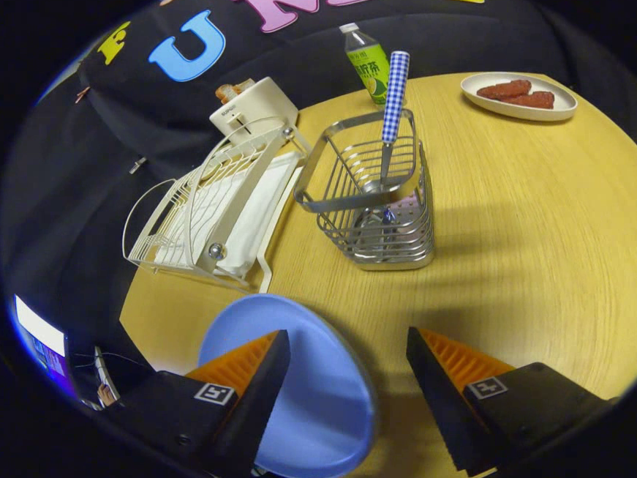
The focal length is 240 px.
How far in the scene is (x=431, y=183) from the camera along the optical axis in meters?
0.213

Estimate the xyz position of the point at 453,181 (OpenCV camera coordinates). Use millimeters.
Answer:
(129, -64, 198)

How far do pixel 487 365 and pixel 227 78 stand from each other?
0.882 m

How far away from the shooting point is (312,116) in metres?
0.517

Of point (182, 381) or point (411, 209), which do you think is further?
point (411, 209)

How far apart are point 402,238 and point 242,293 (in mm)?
200

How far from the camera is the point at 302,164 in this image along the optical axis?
35.2 cm

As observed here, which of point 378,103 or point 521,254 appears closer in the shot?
point 521,254

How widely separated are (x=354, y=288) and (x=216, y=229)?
0.463ft

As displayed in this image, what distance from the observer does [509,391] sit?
44mm

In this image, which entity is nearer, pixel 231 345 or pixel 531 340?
pixel 531 340

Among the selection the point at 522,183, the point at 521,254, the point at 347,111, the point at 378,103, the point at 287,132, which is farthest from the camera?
the point at 347,111

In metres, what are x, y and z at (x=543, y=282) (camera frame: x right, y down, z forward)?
(0.152, 0.035, 0.106)

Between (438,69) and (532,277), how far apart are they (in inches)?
24.84

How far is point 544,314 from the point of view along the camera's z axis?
95 millimetres

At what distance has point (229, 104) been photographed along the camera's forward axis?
367 millimetres

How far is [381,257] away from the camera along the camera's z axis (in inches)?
6.85

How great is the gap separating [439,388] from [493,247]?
0.126m

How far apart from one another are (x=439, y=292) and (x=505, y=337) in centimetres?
6.3

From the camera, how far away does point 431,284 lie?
159 mm

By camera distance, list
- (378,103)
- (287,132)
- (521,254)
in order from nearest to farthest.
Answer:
1. (521,254)
2. (287,132)
3. (378,103)

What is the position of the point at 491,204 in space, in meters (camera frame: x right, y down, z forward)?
(0.145, -0.034, 0.163)

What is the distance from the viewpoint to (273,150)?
27.8 cm
